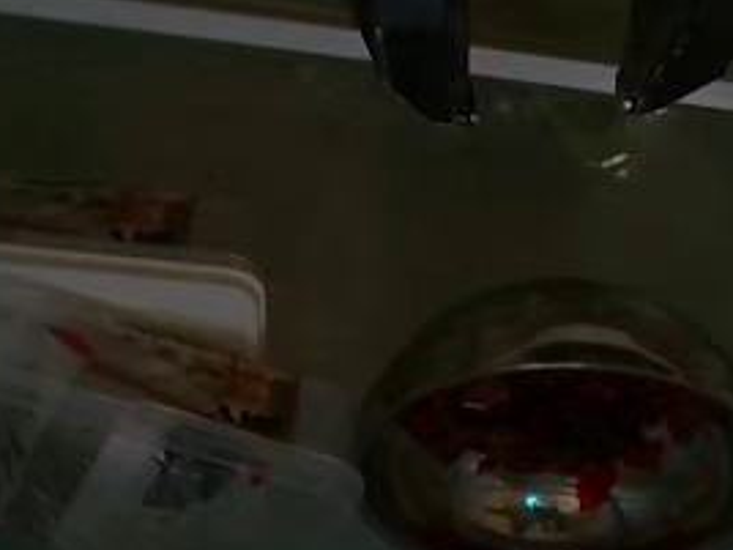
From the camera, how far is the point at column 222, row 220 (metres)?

0.433 metres.

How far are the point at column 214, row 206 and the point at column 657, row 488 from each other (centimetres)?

23.0 centimetres.

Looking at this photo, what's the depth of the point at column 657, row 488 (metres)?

0.477 metres.

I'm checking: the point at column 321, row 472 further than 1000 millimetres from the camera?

No.

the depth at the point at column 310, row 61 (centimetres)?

43.4 centimetres.

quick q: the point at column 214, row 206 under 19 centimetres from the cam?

No.

